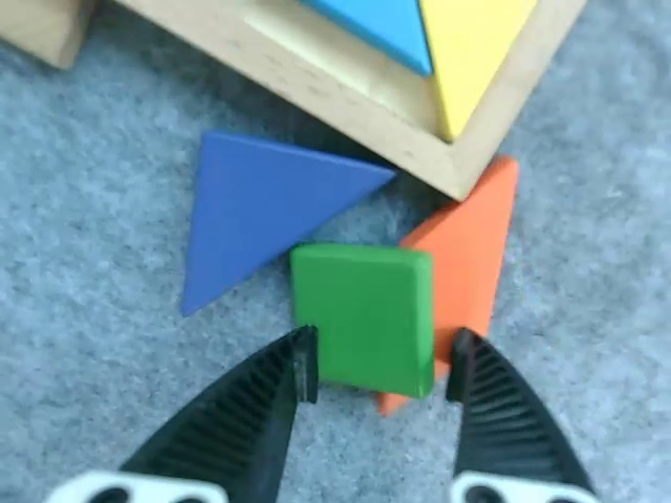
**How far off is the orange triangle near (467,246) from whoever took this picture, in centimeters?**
Around 11.2 centimeters

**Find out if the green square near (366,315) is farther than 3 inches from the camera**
Yes

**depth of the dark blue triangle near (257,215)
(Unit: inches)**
Around 4.4 inches

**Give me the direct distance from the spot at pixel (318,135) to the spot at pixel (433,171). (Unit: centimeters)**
Around 3.0 centimeters

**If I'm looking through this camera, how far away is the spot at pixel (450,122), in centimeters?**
Around 10.2 centimeters

